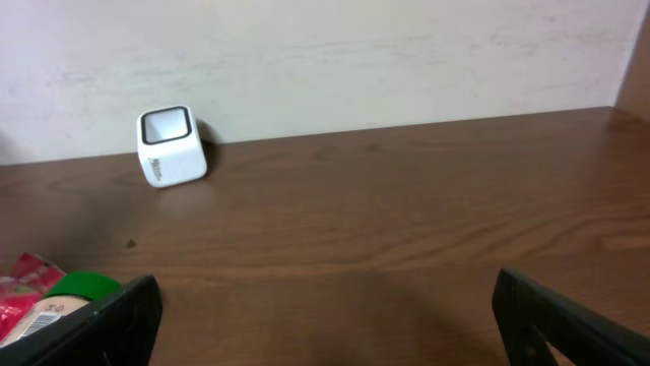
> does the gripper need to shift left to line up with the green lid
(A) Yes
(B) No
A
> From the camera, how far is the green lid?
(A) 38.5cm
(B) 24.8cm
B
